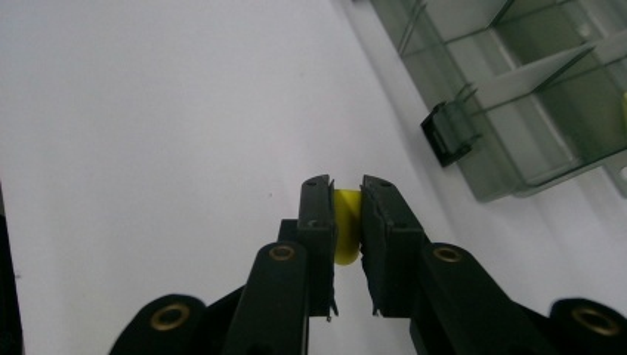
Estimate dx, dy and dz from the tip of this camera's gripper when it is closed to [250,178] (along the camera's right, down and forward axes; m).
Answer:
(-0.042, -0.006, 0.060)

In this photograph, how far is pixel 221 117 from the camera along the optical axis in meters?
0.181

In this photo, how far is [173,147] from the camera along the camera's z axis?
176mm

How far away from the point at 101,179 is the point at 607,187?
273 millimetres

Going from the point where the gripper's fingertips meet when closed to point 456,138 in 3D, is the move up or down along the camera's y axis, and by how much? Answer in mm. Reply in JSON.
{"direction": "up", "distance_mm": 25}

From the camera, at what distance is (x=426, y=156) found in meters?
0.176

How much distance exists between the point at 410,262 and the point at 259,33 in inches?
6.86

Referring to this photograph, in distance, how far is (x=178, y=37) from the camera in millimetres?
195

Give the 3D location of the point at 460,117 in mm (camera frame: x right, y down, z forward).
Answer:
(67, -27, 146)

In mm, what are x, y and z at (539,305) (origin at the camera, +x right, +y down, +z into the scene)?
(111, 63, 157)

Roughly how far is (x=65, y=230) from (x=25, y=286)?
1.21 inches

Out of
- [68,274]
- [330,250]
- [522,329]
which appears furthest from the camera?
[68,274]

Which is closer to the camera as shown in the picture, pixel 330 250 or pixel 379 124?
pixel 330 250

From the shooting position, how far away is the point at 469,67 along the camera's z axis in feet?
0.622

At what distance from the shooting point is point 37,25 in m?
0.197

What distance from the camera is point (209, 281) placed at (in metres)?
0.159

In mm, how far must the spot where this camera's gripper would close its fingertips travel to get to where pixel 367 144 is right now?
73

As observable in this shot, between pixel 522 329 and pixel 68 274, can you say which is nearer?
pixel 522 329

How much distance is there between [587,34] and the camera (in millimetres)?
197

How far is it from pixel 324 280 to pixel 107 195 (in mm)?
149

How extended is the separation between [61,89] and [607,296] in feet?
1.028

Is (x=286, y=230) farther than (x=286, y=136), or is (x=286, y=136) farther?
(x=286, y=136)

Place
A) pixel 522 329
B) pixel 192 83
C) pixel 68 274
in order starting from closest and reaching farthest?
pixel 522 329, pixel 68 274, pixel 192 83

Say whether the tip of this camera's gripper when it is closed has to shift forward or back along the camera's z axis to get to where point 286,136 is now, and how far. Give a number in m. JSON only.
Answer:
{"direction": "forward", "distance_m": 0.066}

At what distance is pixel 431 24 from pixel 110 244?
191 mm

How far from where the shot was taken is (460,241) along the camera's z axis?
0.539ft

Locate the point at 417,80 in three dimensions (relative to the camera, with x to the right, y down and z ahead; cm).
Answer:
(5.9, -5.4, 17.9)
